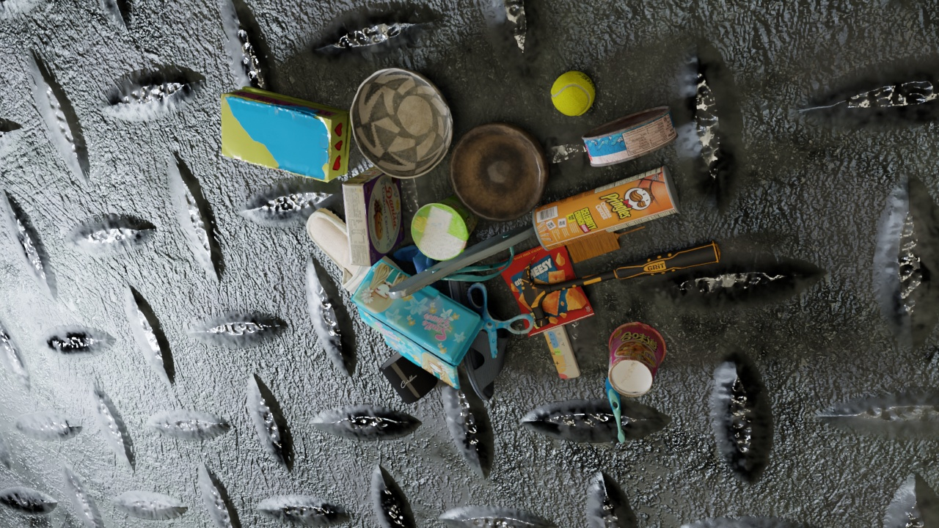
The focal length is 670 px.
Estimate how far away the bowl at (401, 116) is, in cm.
111.0
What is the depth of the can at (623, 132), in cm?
98.0
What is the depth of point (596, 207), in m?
1.021
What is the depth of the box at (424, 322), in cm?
115.8
